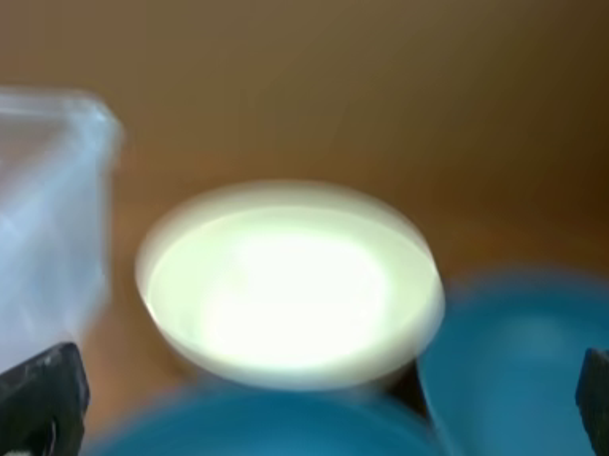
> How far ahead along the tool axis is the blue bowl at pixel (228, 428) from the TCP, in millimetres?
About 113 millimetres.
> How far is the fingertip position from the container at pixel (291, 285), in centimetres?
About 31.8 centimetres.
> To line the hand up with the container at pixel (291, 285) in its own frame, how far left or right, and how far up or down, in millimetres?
Left: 44 millimetres / down: 172 millimetres.
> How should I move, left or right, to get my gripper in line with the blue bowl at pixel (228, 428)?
Left.
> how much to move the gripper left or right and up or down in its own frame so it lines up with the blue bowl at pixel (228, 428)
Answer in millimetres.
Left: 60 millimetres / down: 152 millimetres.
